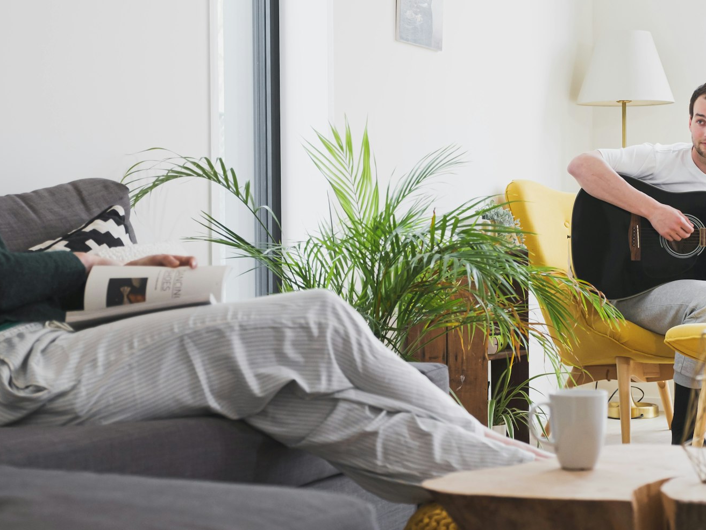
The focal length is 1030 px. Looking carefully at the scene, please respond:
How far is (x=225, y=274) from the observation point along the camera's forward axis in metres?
1.78

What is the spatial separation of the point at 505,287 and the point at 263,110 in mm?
986

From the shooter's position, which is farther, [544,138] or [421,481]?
[544,138]

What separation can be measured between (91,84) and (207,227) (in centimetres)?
45

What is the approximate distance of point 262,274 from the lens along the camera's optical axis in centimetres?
326

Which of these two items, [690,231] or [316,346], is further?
[690,231]

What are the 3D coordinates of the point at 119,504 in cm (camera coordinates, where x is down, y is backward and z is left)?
(22, -95, 21)

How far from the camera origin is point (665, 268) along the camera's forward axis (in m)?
3.29

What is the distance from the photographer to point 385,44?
11.0 feet

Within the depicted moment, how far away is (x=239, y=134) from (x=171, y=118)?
1.71 feet

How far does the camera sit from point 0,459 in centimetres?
131

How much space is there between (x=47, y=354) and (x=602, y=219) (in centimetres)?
221

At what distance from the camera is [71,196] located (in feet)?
7.11

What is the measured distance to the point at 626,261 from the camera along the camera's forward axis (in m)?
3.33

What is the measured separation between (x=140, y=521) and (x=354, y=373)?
0.73 metres

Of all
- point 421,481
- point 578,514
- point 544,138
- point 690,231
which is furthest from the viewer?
point 544,138

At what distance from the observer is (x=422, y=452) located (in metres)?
1.53

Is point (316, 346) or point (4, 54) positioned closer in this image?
point (316, 346)

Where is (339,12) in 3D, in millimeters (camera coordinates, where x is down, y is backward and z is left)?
(-787, -3191, 42)

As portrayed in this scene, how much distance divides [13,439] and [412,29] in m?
2.41

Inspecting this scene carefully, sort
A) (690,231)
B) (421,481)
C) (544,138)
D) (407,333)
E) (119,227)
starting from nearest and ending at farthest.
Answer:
(421,481), (119,227), (407,333), (690,231), (544,138)

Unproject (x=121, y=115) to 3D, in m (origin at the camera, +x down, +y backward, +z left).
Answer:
(-0.37, -2.54, 0.57)

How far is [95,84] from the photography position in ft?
8.11
